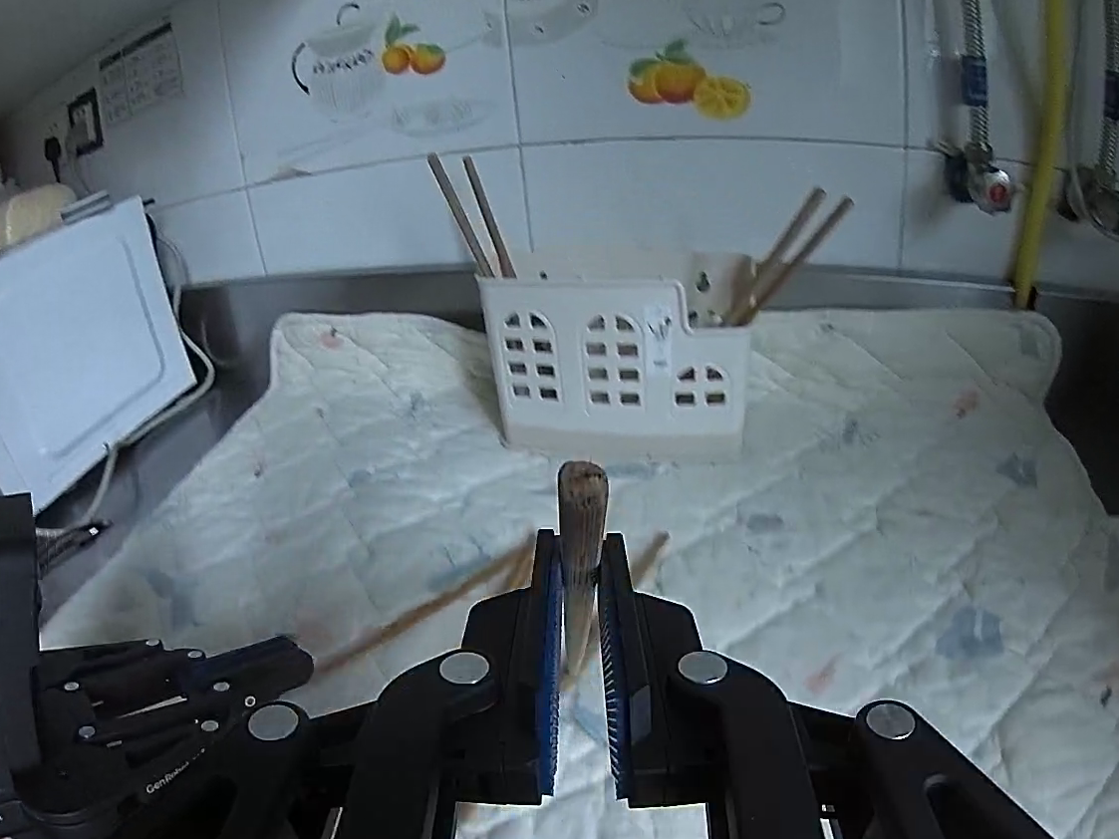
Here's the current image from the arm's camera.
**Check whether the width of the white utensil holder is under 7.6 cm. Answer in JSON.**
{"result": false}

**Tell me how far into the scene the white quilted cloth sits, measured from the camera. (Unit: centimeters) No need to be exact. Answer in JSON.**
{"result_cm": 35}

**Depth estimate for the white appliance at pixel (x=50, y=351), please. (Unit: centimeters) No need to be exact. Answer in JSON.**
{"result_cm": 45}

